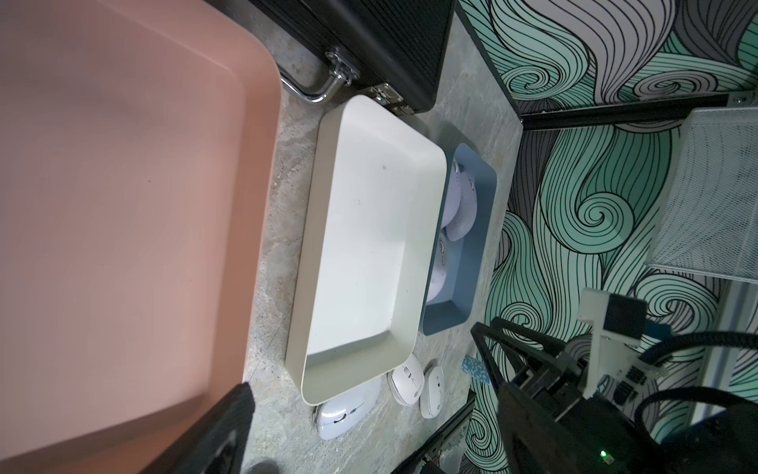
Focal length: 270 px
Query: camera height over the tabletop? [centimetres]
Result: It's 22.1 cm up.
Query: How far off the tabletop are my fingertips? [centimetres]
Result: The drop is 16.7 cm.
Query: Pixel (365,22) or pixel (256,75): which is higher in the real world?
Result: It's pixel (365,22).
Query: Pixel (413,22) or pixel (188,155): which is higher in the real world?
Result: It's pixel (413,22).
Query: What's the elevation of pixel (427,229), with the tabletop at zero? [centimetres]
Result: It's 3.3 cm up.
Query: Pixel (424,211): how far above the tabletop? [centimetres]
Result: It's 2.5 cm up.
